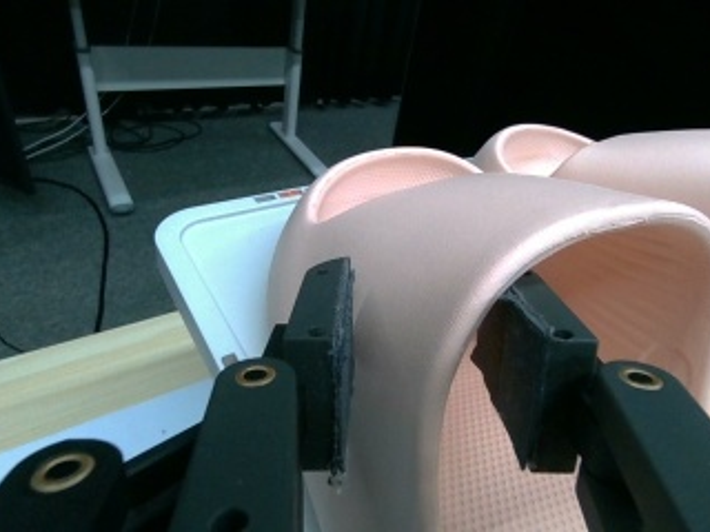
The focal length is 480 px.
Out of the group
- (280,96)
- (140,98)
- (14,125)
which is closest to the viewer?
(14,125)

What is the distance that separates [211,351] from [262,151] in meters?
1.934

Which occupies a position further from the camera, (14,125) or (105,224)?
(105,224)

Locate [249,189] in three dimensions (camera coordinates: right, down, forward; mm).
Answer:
(-383, -280, 1771)

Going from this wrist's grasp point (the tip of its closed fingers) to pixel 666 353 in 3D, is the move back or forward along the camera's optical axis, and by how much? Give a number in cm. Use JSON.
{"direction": "forward", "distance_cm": 3.0}

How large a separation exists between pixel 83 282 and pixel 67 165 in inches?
24.37

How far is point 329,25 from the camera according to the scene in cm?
217.8

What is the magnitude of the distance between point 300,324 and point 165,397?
293 millimetres

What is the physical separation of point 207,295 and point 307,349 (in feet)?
0.363

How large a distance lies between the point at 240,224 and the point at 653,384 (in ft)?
0.574

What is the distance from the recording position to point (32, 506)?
50mm

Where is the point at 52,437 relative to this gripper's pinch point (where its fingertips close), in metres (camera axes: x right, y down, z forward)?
(-0.201, 0.100, 0.189)

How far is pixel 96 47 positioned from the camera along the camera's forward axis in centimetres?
155.6

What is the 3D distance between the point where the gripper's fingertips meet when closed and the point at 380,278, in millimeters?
17

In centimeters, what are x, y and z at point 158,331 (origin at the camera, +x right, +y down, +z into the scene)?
(-16.1, 5.4, 40.0)

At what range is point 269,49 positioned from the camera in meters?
1.853

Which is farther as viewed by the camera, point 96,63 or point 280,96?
point 280,96

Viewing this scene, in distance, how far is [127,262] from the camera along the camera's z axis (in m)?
1.391

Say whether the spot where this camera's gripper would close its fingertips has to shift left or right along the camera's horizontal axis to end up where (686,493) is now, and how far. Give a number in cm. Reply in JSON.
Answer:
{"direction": "right", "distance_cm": 1.9}

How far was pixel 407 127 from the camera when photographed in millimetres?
1657

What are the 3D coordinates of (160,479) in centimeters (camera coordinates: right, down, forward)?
(-2.5, 2.8, 6.3)

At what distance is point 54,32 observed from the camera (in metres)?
1.688

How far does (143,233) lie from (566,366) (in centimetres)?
158.1

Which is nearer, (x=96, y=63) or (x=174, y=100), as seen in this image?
(x=96, y=63)

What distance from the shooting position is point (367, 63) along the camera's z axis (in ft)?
7.886

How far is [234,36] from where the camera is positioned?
1858 mm

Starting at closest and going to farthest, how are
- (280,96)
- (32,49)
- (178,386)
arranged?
(178,386), (32,49), (280,96)
